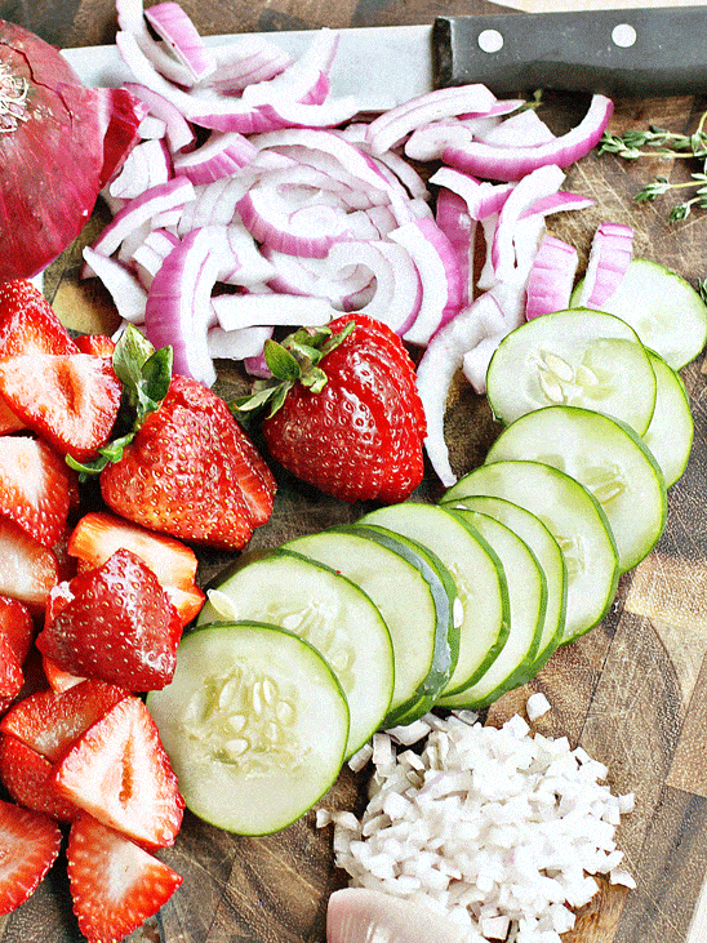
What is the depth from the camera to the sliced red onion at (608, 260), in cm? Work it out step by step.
Edges: (619, 223), (596, 309)
Real span parallel to the image plane ≈ 2.4 cm
Apparent span = √((619 − 596)² + (309 − 223)²) = 89 px
Focal length ≈ 1790 px
Distance = focal length × real span ÷ apparent span = 1790 × 2.4 ÷ 89 = 48.3 cm
